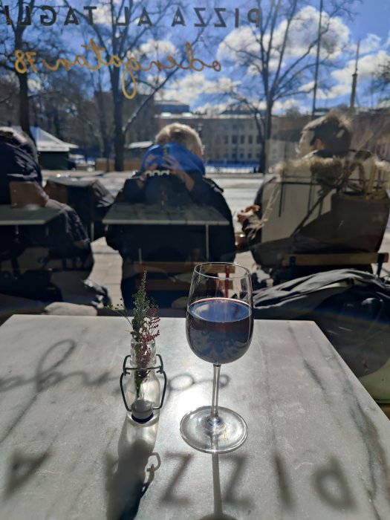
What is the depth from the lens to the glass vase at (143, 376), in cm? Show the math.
Edge pixels: (147, 343), (142, 424)
Real size parallel to the image plane: about 16.7 cm
Size in pixels = sqrt((147 - 142)^2 + (424 - 343)^2) = 81 px
Focal length: about 390 px
Distance = focal length * real size / size in pixels = 390 * 16.7 / 81 = 80.4 cm
